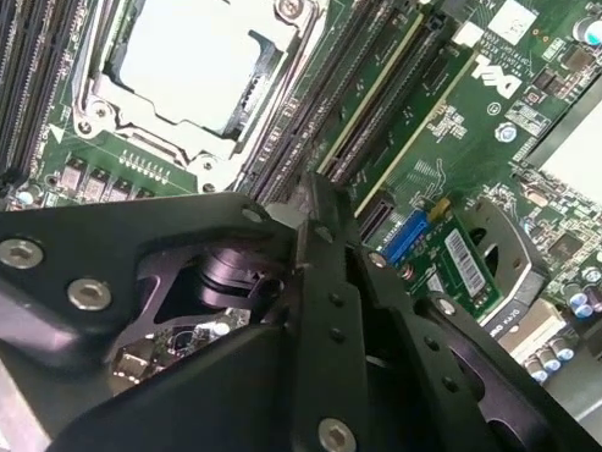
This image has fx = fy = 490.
What's the camera depth reading for the spot at pixel x=238, y=259? No need to be exact.
About 0.11 m.
Depth comparison between the spot at pixel x=42, y=56 and the spot at pixel x=513, y=314: which is farther?
That's the spot at pixel x=42, y=56.
Give me the depth of the spot at pixel x=493, y=55. No need to be exact.
0.18 m, roughly.
So how far away from us is the spot at pixel x=583, y=164 in this picture? No need to be exact.
That's 0.19 m.
What's the distance to the spot at pixel x=133, y=194 from the camera position? No need to be exact.
The camera is 0.21 m from the spot at pixel x=133, y=194.
The spot at pixel x=470, y=119 — depth? No need to be exact.
Depth: 0.19 m.
